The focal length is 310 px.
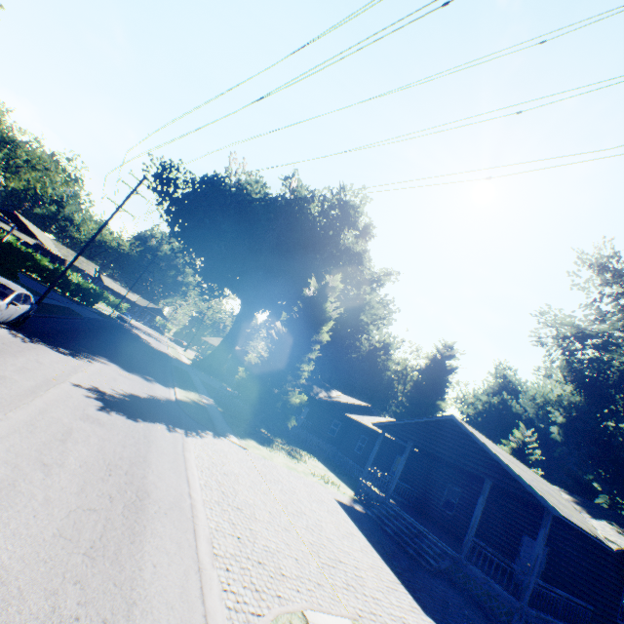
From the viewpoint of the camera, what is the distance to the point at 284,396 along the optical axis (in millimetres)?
23531

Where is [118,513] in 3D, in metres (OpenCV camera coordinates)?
(-3.50, 3.64, 5.64)

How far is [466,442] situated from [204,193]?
41540mm

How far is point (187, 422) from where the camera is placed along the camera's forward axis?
46.7ft

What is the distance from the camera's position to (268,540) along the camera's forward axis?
7676 mm

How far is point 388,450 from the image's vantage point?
2609 centimetres

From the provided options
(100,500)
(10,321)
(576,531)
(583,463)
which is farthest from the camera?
(583,463)

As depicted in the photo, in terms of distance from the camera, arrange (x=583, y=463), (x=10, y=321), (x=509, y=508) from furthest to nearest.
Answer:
1. (x=583, y=463)
2. (x=509, y=508)
3. (x=10, y=321)

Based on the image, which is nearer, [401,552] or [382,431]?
[401,552]

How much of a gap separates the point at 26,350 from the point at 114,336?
19.2 metres

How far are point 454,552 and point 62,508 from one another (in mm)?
15319

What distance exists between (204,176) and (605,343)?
149 ft

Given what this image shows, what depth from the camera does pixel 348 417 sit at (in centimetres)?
3362

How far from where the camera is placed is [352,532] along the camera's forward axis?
482 inches

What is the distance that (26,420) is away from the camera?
22.7ft

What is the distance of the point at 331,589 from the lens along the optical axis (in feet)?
23.8

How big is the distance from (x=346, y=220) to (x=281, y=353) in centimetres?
3757

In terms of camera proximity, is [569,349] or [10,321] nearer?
[10,321]

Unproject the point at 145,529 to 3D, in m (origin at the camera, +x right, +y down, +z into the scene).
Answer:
(-2.99, 3.92, 5.62)

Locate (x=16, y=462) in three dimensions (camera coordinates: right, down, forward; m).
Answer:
(-5.15, 2.62, 5.43)

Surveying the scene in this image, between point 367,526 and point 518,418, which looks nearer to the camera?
point 367,526

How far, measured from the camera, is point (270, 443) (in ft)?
69.6

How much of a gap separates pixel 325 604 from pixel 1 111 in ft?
371
